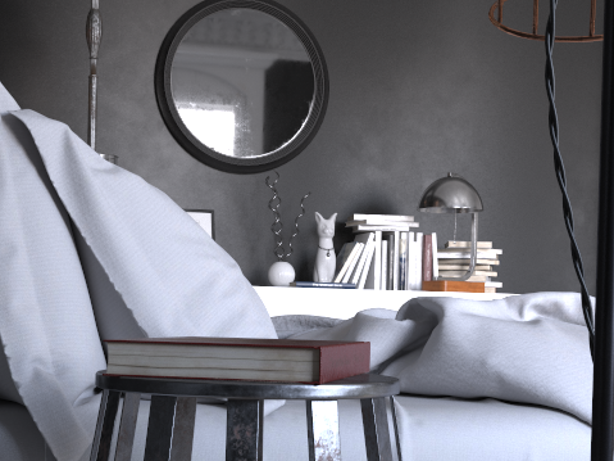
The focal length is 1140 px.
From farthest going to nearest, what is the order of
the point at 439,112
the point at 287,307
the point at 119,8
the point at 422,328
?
1. the point at 439,112
2. the point at 119,8
3. the point at 287,307
4. the point at 422,328

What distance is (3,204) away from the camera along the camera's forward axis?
6.40ft

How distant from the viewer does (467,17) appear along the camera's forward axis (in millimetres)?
6387

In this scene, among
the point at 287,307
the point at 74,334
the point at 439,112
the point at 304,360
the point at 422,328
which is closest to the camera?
the point at 304,360

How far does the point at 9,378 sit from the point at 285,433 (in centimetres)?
48

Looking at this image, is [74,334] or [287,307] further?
[287,307]

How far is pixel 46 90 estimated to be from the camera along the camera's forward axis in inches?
224

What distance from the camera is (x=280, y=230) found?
18.6 feet

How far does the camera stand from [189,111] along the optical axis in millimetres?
5860

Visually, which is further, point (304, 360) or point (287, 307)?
point (287, 307)

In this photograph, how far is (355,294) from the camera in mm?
5397

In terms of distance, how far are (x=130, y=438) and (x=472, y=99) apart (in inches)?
197

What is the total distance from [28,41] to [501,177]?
263 cm

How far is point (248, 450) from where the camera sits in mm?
1299

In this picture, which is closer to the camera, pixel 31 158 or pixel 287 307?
pixel 31 158

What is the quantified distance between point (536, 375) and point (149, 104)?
3.94 m

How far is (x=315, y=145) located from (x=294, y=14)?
68 centimetres

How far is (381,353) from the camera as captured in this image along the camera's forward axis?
2.48 m

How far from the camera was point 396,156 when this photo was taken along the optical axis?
20.4 feet

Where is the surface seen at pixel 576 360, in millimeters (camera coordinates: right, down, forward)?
(530, 257, 2263)

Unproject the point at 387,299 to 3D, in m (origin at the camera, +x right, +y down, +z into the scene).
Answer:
(0.38, 0.33, 5.45)

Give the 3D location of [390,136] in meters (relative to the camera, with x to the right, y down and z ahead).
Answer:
(0.44, -0.50, 6.21)

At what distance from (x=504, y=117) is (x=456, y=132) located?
298 mm
